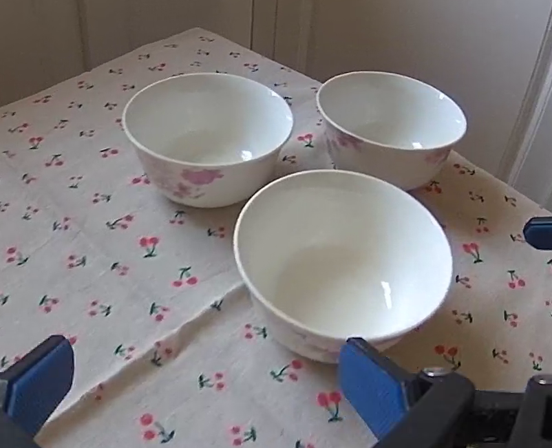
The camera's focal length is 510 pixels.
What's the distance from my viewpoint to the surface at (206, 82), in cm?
It's roughly 36 cm from the lens.
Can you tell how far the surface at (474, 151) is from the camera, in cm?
I'd say 80 cm.
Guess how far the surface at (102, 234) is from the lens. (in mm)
I'd estimate 311 mm.
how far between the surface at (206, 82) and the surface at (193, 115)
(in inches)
Best guess: 1 in.
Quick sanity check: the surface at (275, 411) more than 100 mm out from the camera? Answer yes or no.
Yes
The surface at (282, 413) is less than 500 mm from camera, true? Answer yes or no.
Yes
